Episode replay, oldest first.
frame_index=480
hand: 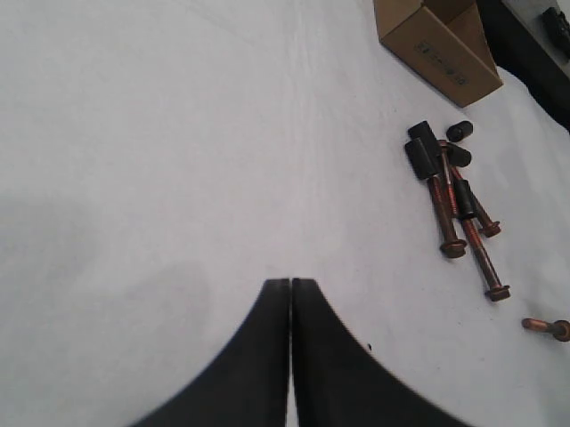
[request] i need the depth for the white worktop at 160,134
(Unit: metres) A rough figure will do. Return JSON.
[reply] {"result_m": 0.22}
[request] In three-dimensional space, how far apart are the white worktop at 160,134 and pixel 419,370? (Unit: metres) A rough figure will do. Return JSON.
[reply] {"result_m": 0.21}
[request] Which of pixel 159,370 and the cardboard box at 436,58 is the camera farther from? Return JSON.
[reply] {"result": "cardboard box at 436,58"}
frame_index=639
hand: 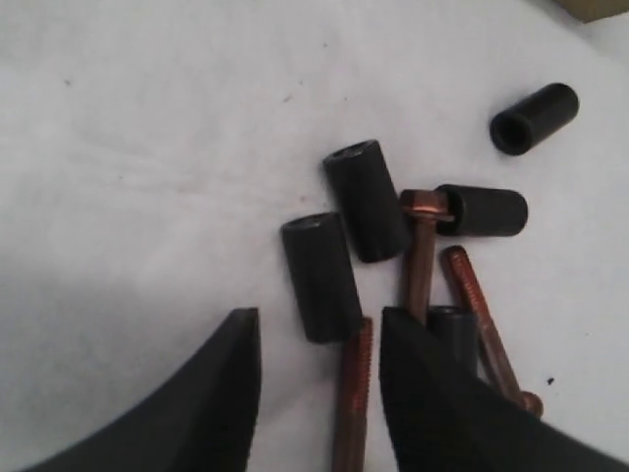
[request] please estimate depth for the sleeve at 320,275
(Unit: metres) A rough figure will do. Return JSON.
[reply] {"result_m": 0.13}
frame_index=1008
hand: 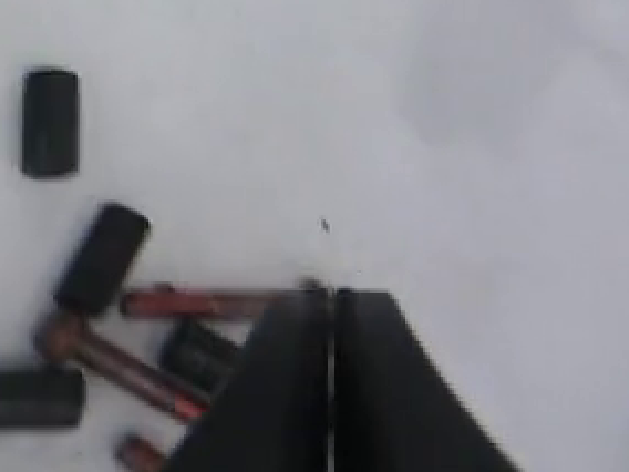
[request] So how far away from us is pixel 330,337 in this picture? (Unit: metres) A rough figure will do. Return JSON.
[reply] {"result_m": 0.11}
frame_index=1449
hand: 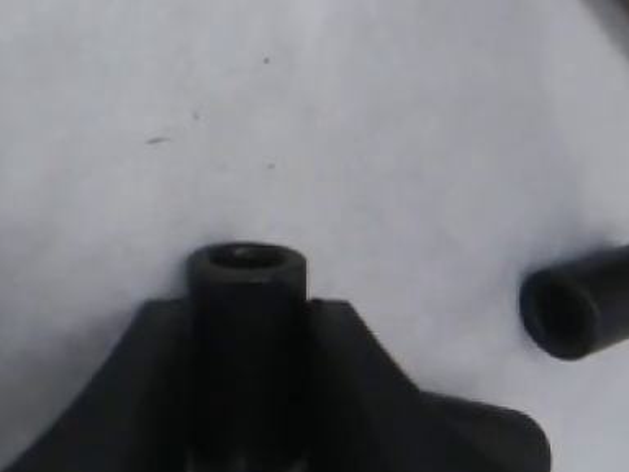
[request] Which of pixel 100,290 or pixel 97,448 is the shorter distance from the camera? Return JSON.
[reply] {"result": "pixel 97,448"}
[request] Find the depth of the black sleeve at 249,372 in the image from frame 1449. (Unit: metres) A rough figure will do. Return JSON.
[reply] {"result_m": 0.11}
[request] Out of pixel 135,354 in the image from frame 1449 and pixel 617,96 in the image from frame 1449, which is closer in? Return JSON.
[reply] {"result": "pixel 135,354 in the image from frame 1449"}
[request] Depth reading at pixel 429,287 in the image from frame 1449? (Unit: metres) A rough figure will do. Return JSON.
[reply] {"result_m": 0.16}
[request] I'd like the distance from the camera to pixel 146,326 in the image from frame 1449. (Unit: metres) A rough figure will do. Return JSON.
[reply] {"result_m": 0.11}
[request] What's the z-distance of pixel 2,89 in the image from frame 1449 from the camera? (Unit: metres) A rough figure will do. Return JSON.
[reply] {"result_m": 0.10}
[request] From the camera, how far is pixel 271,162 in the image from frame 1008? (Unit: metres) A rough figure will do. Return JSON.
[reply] {"result_m": 0.39}
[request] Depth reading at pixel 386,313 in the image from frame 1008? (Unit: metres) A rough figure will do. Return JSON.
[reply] {"result_m": 0.11}
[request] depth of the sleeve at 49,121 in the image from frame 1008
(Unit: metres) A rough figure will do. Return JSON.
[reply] {"result_m": 0.34}
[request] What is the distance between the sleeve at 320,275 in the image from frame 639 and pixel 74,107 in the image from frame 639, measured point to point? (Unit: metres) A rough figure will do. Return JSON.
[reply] {"result_m": 0.07}
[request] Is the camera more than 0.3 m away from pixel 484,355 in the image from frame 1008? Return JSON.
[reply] {"result": true}
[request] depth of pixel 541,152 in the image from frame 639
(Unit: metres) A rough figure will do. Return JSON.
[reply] {"result_m": 0.21}
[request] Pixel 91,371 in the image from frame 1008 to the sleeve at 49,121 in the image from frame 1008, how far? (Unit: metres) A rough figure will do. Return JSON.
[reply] {"result_m": 0.08}
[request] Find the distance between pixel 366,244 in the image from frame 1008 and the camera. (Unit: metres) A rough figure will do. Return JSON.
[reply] {"result_m": 0.40}
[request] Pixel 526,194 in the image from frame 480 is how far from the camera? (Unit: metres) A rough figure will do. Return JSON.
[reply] {"result_m": 0.53}
